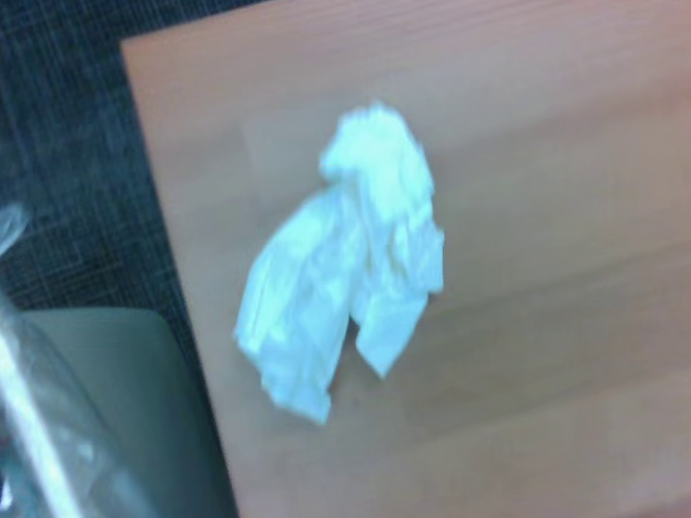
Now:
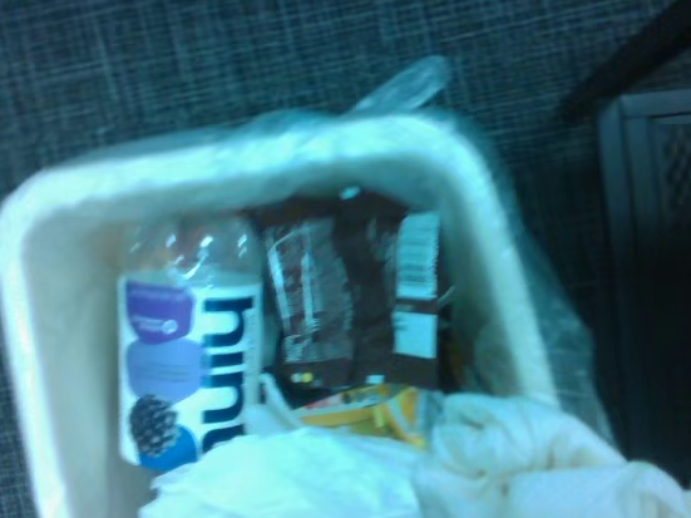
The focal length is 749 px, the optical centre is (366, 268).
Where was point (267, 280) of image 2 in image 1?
out of view
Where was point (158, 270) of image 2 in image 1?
out of view
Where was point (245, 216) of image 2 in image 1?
out of view
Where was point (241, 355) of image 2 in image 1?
out of view
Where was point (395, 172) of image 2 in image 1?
out of view
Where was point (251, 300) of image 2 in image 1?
out of view
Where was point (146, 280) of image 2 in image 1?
out of view
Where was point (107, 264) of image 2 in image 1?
out of view
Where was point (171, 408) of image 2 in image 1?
out of view
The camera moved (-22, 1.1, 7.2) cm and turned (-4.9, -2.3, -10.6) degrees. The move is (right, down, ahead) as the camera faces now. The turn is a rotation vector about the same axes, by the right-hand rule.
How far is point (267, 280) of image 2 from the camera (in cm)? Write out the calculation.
Same point in image 1: out of view, so can't triangulate
Estimated depth ≈ 38.9 cm
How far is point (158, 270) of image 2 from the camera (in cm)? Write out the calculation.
Same point in image 1: out of view, so can't triangulate
Estimated depth ≈ 37.1 cm
